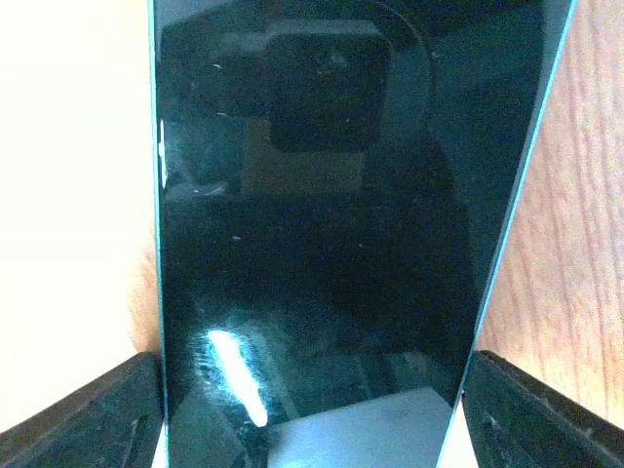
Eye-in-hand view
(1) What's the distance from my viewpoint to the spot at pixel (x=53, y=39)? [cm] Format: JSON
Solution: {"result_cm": 7.3}
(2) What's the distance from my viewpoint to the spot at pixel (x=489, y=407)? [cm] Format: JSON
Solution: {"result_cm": 8.0}
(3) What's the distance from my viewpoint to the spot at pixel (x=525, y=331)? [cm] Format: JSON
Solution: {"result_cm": 9.7}
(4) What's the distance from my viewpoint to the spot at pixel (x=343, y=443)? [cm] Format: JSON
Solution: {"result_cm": 9.6}
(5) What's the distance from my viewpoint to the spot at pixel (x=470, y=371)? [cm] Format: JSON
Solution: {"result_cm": 9.0}
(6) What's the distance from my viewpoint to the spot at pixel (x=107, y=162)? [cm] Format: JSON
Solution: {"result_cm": 8.1}
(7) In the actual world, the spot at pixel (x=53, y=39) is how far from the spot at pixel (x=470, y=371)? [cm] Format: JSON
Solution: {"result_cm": 11.4}
